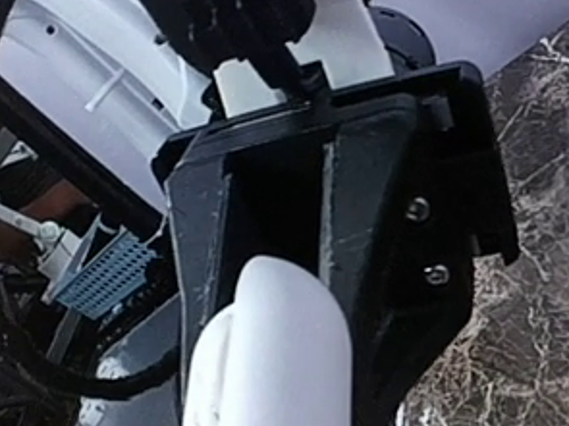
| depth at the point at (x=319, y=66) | 18.3 cm |
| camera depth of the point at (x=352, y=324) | 12.9 cm |
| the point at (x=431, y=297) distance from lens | 17.1 cm |
